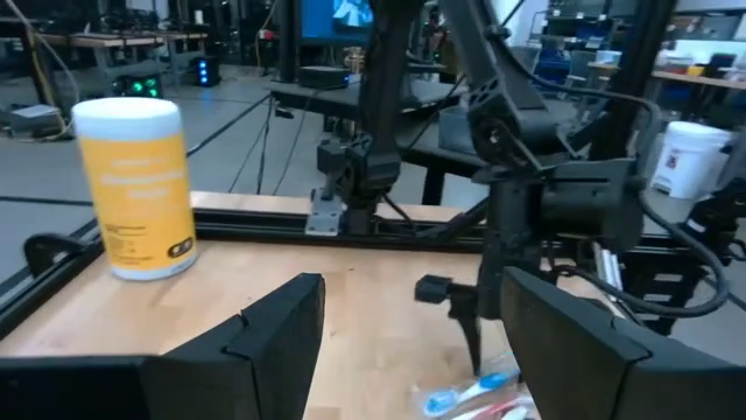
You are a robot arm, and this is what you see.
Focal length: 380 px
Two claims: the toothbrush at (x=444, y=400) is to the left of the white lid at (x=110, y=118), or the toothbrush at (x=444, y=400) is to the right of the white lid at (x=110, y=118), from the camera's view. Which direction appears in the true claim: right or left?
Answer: Right.
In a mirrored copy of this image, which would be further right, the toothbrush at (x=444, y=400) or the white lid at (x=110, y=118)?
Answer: The white lid.
